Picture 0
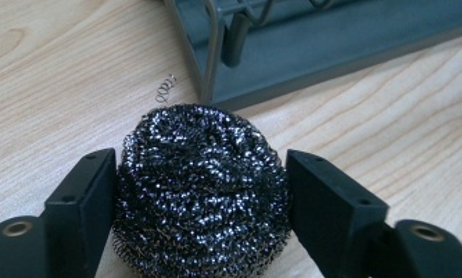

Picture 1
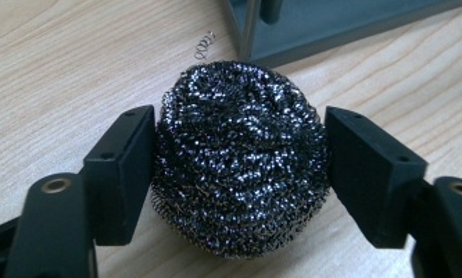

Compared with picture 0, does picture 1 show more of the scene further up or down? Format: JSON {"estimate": "down"}
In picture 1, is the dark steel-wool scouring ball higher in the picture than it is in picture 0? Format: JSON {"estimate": "yes"}
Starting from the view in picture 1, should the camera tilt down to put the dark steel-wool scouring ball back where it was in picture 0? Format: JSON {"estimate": "no"}
